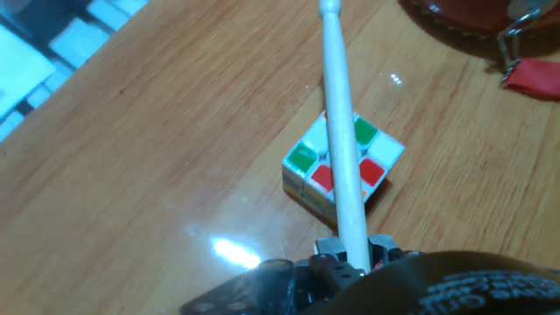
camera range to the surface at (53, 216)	28 centimetres.
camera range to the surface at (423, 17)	34 centimetres.
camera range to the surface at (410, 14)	35 centimetres.
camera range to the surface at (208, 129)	31 centimetres.
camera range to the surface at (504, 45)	30 centimetres.
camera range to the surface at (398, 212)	29 centimetres.
